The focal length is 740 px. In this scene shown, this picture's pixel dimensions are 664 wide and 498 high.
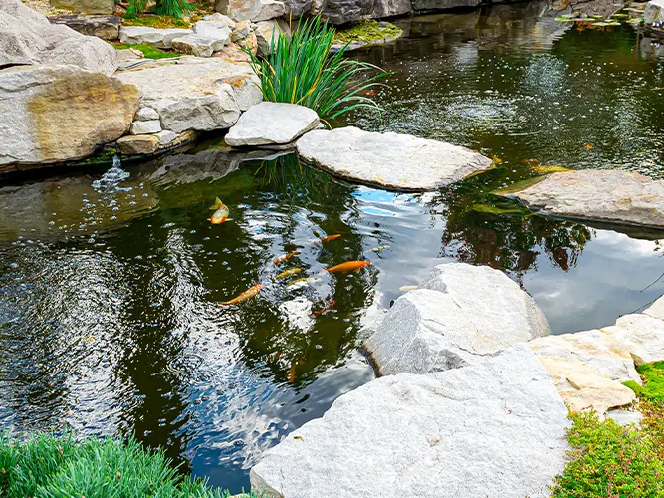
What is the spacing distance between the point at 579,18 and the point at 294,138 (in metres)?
9.82

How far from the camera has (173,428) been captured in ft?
11.5

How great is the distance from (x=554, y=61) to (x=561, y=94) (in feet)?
6.77

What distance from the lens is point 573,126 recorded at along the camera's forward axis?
756 centimetres

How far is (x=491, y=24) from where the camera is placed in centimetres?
1469

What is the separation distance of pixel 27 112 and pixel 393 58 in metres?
6.30

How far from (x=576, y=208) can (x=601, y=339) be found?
2131 millimetres

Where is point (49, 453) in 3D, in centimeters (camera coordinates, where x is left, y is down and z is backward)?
(74, 54, -202)

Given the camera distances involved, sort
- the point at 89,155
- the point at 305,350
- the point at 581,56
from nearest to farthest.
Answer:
the point at 305,350, the point at 89,155, the point at 581,56

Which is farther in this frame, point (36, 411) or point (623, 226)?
point (623, 226)

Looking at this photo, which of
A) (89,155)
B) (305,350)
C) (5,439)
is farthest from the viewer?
(89,155)

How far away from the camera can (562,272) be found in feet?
15.9

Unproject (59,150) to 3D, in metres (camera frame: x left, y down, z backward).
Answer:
(2.55, -0.92, -7.17)

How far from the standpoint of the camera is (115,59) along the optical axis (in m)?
8.40

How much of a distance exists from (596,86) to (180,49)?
5317 millimetres

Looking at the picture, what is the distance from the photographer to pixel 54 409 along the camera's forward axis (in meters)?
3.64

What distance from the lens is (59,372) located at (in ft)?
12.9

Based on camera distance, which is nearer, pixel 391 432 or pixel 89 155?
pixel 391 432

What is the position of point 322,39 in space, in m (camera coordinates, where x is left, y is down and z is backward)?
(0.10, -2.27, -8.10)

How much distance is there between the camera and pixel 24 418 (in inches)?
141

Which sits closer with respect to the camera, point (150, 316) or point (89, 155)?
point (150, 316)

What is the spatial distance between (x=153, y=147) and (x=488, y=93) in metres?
4.13

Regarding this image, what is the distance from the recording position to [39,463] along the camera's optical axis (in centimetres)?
199
